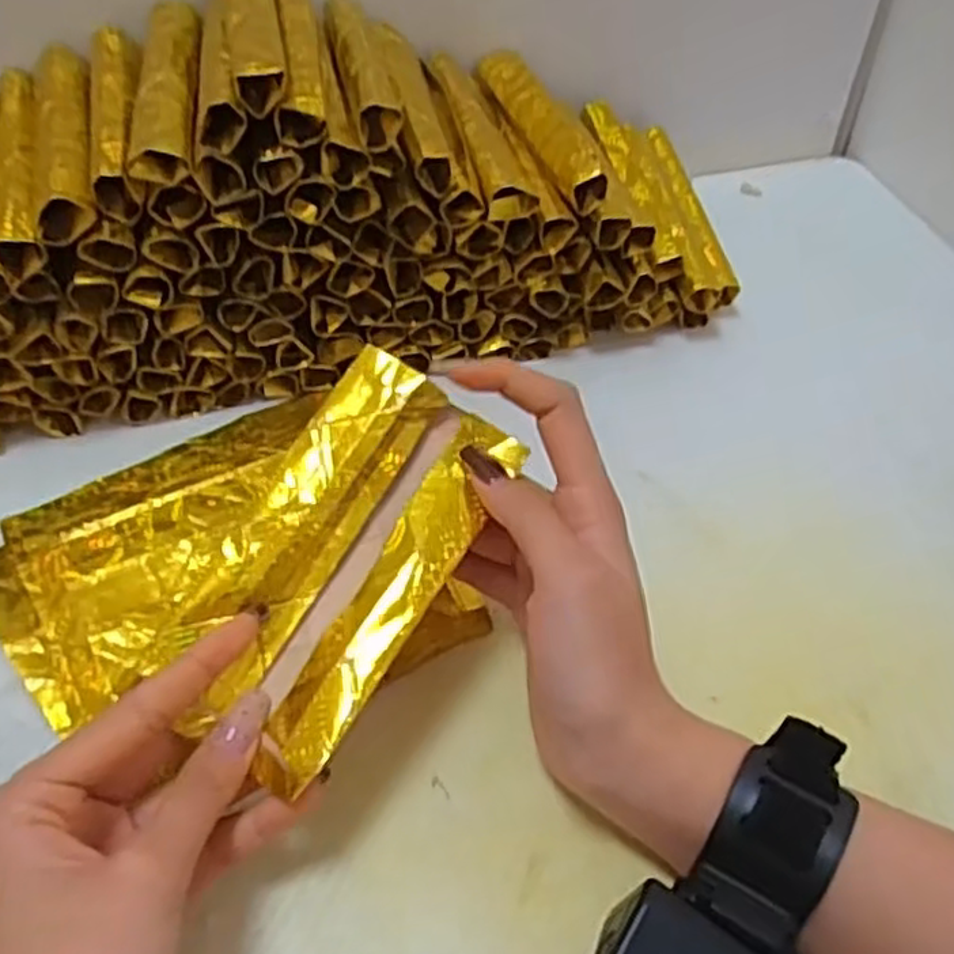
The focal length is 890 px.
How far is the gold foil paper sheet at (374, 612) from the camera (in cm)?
30.0
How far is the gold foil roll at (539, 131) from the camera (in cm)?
45.7
